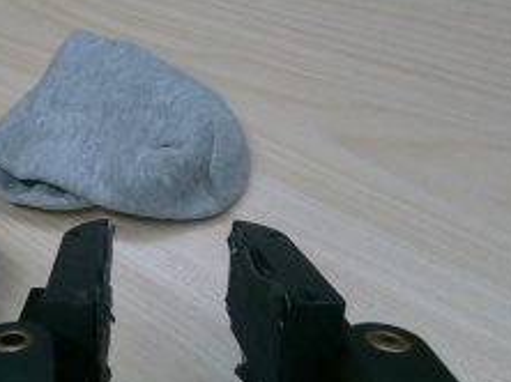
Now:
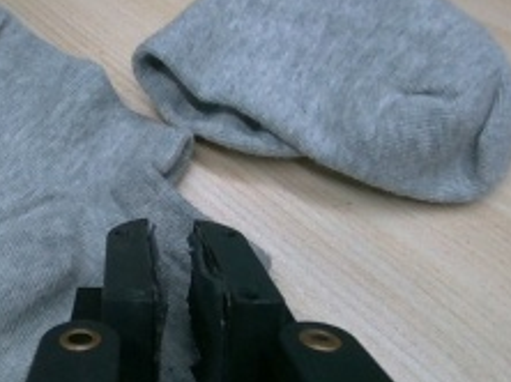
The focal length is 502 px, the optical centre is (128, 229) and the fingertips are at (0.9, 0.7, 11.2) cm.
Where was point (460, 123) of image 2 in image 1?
[188, 162]
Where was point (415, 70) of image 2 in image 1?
[158, 131]
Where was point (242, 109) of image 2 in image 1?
[45, 179]
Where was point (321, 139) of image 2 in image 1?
[102, 191]
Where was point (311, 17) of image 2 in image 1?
[93, 105]
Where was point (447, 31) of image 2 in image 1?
[175, 101]
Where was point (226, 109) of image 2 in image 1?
[38, 181]
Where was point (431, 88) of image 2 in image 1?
[166, 142]
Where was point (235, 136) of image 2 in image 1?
[46, 200]
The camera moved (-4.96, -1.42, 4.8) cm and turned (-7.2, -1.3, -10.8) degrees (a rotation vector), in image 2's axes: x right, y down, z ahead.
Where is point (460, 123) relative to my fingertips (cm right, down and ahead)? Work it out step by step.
Same point in image 1: (188, 162)
Lens distortion: small
Corrected for the turn = (188, 162) rotated by (7.2, 1.3, 10.8) degrees = (219, 110)
Parallax in x = 219 − 460 = -241 px
Pixels from centre = 219 − 128 = 91 px
Depth = (focal length × move right − pixels from centre × move ahead) / parallax = (502 × (-4.96) − 91 × 4.8) / (-241) = (-2489.92 − 436.8) / (-241) = -2926.72 / (-241) = 12.1 cm
Right of the camera = (x − centre x) × depth / focal length = (460 − 128) × 12.1 / 502 = 8.0 cm
Down from the camera = (y − centre y) × depth / focal length = (123 − 229) × 12.1 / 502 = -2.6 cm
Offset = (right, down, depth) − fingertips = (8.0, -2.6, 12.1) − (0.9, 0.7, 11.2) = (7.1, -3.3, 0.9) cm
Between the fingers? no
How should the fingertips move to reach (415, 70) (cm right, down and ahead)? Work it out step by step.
Same point in image 1: (158, 131)
Lens distortion: small
Corrected for the turn = (158, 131) rotated by (7.2, 1.3, 10.8) degrees = (195, 72)
Parallax in x = 195 − 415 = -220 px
Pixels from centre = 195 − 128 = 67 px
Depth = (focal length × move right − pixels from centre × move ahead) / parallax = (502 × (-4.96) − 67 × 4.8) / (-220) = (-2489.92 − 321.6) / (-220) = -2811.52 / (-220) = 12.8 cm
Right of the camera = (x − centre x) × depth / focal length = (415 − 128) × 12.8 / 502 = 7.3 cm
Down from the camera = (y − centre y) × depth / focal length = (70 − 229) × 12.8 / 502 = -4.1 cm
Offset = (right, down, depth) − fingertips = (7.3, -4.1, 12.8) − (0.9, 0.7, 11.2) = (6.4, -4.8, 1.6) cm
Between the fingers? no
